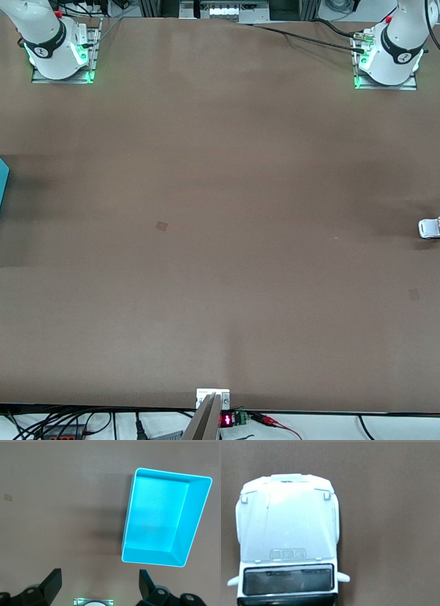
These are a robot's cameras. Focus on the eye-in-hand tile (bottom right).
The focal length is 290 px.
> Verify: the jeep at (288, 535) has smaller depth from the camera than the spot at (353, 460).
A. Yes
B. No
A
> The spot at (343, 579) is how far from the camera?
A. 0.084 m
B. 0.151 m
B
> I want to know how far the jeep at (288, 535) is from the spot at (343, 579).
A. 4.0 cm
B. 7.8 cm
A
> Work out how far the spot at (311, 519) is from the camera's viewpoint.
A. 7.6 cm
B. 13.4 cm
B
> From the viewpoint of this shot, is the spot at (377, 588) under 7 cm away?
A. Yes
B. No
B
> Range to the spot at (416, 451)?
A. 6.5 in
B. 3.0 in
A
